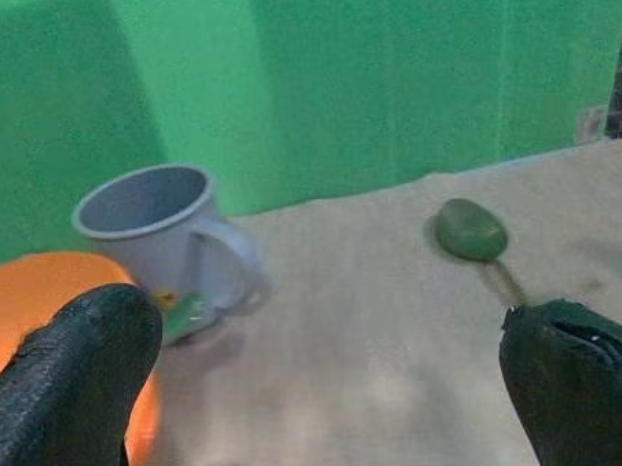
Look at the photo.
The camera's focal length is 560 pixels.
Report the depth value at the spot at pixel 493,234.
The camera is 13.3 in from the spot at pixel 493,234.

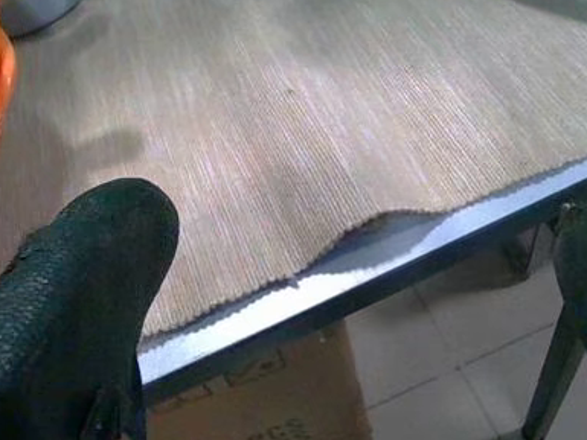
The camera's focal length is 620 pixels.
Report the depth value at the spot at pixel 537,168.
The camera is 8.0 in from the spot at pixel 537,168.

